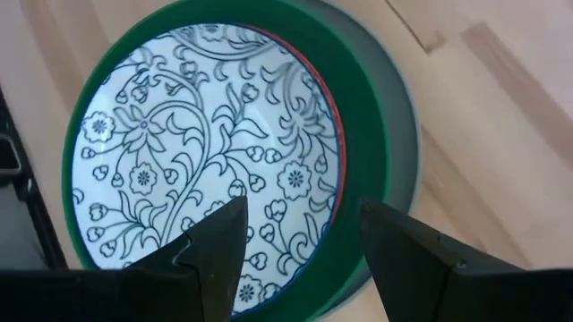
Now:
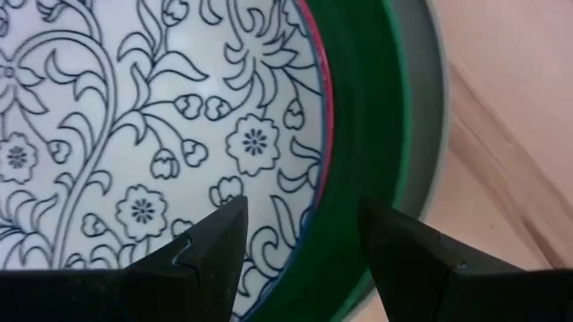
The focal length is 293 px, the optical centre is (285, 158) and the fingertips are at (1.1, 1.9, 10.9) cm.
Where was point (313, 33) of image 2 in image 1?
[335, 117]
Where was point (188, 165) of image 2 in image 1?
[252, 190]
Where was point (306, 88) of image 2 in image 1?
[329, 149]
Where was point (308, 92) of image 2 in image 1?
[330, 152]
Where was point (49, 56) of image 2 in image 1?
[169, 116]
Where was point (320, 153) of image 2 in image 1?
[336, 189]
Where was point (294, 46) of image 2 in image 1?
[323, 123]
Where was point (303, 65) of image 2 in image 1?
[328, 135]
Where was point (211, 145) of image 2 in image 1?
[268, 179]
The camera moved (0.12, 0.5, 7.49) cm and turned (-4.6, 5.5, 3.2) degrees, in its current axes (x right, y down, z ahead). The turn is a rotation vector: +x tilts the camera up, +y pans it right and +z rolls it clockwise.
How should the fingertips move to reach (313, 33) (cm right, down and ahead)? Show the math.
Match in image 1: (335, 117)
Lens distortion: small
Without the rotation = (335, 117) rotated by (4.6, -5.5, -3.2) degrees = (304, 91)
Parallax in y = 91 - 33 = 58 px
Pixels from centre = 91 - 158 = -67 px
Depth = (focal length × move down - pixels from centre × move ahead) / parallax = (293 × 0.5 - (-67) × 7.49) / 58 = (146.5 - (-501.83)) / 58 = 648.33 / 58 = 11.2 cm
Right of the camera = (x - centre x) × depth / focal length = (313 - 285) × 11.2 / 293 = 1.1 cm
Down from the camera = (y - centre y) × depth / focal length = (33 - 158) × 11.2 / 293 = -4.8 cm
From the fingertips = (right, down, depth) - fingertips = (1.1, -4.8, 11.2) - (1.1, 1.9, 10.9) = (0.0, -6.7, 0.3) cm
Would closing now pinch that exact spot? no
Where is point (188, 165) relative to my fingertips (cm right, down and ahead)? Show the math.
Match in image 1: (252, 190)
Lens distortion: small
Without the rotation = (252, 190) rotated by (4.6, -5.5, -3.2) degrees = (225, 169)
Parallax in x = 225 - 188 = 37 px
Pixels from centre = 225 - 285 = -60 px
Depth = (focal length × move right - pixels from centre × move ahead) / parallax = (293 × 0.12 - (-60) × 7.49) / 37 = (35.16 - (-449.4)) / 37 = 484.56 / 37 = 13.1 cm
Right of the camera = (x - centre x) × depth / focal length = (188 - 285) × 13.1 / 293 = -4.3 cm
Down from the camera = (y - centre y) × depth / focal length = (165 - 158) × 13.1 / 293 = 0.3 cm
From the fingertips = (right, down, depth) - fingertips = (-4.3, 0.3, 13.1) - (1.1, 1.9, 10.9) = (-5.4, -1.6, 2.2) cm
Would closing now pinch that exact spot? no
